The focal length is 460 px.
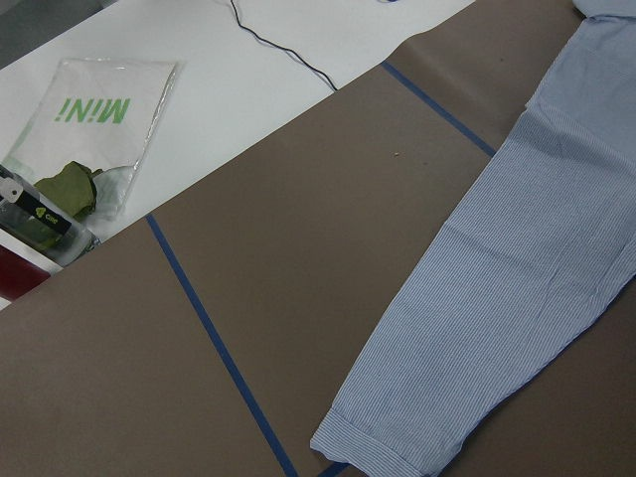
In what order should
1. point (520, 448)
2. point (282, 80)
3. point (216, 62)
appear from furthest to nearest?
point (216, 62) > point (282, 80) > point (520, 448)

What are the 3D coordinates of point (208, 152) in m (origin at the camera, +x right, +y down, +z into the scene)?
(-0.190, -0.153, 0.798)

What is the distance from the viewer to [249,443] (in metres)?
0.47

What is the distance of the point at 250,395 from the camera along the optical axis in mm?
491

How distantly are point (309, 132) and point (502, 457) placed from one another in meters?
0.45

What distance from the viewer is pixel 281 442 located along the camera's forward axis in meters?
0.46

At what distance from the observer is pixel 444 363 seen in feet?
1.53

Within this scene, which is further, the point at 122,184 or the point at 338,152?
the point at 122,184

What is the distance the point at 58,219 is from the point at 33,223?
32mm

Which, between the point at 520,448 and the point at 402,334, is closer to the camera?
the point at 520,448

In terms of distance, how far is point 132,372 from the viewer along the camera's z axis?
0.53 meters

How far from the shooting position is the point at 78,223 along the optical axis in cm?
67.9

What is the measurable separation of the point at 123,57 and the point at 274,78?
0.35 m

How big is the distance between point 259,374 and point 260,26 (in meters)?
0.72

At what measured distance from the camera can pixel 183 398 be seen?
19.77 inches

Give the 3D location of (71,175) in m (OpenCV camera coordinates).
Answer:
(-0.411, -0.109, 0.766)

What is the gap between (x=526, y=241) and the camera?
51.2 cm

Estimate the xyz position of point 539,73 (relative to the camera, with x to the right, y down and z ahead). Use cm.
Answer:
(29.5, -22.5, 61.8)

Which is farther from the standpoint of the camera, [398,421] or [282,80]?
[282,80]

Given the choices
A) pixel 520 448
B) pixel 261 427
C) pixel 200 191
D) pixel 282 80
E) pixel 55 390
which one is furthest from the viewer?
pixel 282 80

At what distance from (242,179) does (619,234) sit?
0.45 meters

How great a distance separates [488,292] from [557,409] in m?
0.13

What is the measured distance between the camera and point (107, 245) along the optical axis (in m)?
0.62
